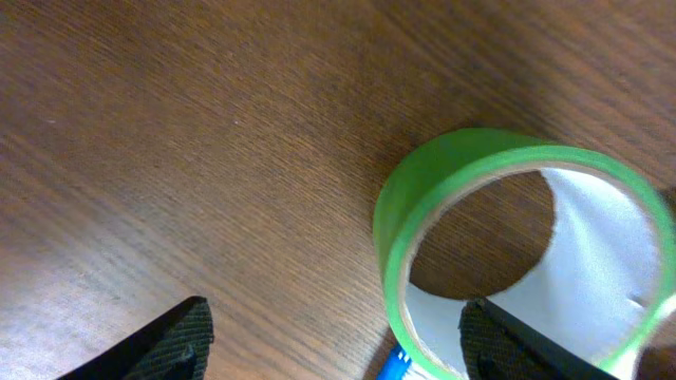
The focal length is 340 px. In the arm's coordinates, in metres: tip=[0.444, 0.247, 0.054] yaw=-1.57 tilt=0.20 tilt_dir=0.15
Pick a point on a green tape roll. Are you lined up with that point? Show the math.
Green tape roll: pixel (614, 223)
Spot straight below the gripper: (341, 227)
Error right in the picture ≈ 0.092 m
Error up in the picture ≈ 0.019 m
Picture right, in the arm's axes = (cos(yaw), sin(yaw)) = (cos(-1.57), sin(-1.57)) = (0.001, -1.000)
Picture up, in the arm's axes = (-sin(yaw), cos(yaw)) = (1.000, 0.001)
Move = error right * picture right + error up * picture up = 0.092 * (0.001, -1.000) + 0.019 * (1.000, 0.001) = (0.019, -0.092) m
Target = tip + move = (0.444, 0.247) + (0.019, -0.092) = (0.463, 0.155) m
Length of the move = sqrt(0.019^2 + (-0.092)^2) = 0.094 m
Lined up (within 0.02 m)? 0.094 >= 0.02, so no
